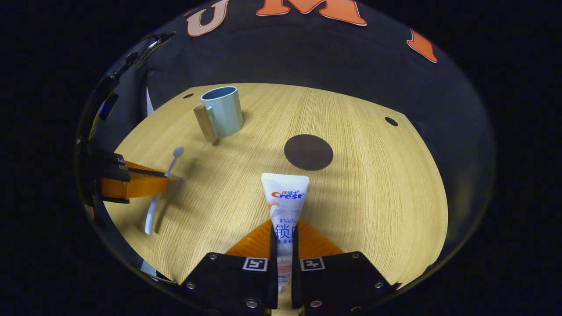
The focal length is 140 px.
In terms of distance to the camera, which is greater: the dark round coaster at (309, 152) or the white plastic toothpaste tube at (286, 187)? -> the dark round coaster
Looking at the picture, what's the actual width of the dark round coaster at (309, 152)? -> roughly 0.088 m
